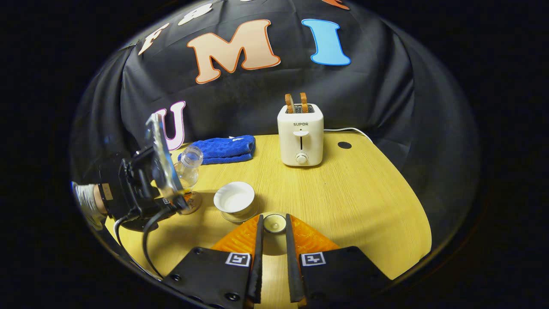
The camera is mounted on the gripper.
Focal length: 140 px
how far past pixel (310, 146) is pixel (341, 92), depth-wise Depth-wise, pixel (341, 92) exceeds pixel (310, 146) by 9.8 centimeters.
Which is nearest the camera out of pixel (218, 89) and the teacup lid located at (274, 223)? In the comparison between pixel (218, 89) and the teacup lid located at (274, 223), the closer to the camera is the teacup lid located at (274, 223).
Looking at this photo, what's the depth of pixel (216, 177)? The range from the camera to pixel (216, 177) is 40.0 centimeters.
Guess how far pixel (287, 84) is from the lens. Pixel (287, 84) sits 47.3 centimeters from the camera.
